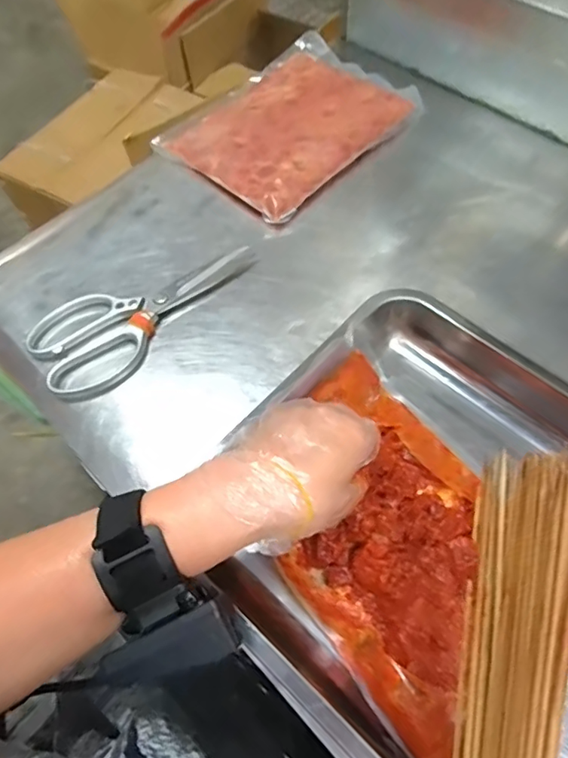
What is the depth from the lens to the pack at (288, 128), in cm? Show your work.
Opposite edges: (153, 146), (421, 103)
True size across the view ≈ 31.7 cm
Apparent size = √((421 - 153)² + (146 - 103)²) = 271 px
Focal length ≈ 520 px
Distance from the camera = focal length · true size / apparent size = 520 · 31.7 / 271 = 60.8 cm
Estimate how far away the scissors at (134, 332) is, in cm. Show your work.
Opposite edges: (37, 360), (249, 247)
True size across the view ≈ 23.0 cm
Apparent size = √((249 - 37)² + (360 - 247)²) = 240 px
Distance from the camera = focal length · true size / apparent size = 520 · 23.0 / 240 = 49.8 cm
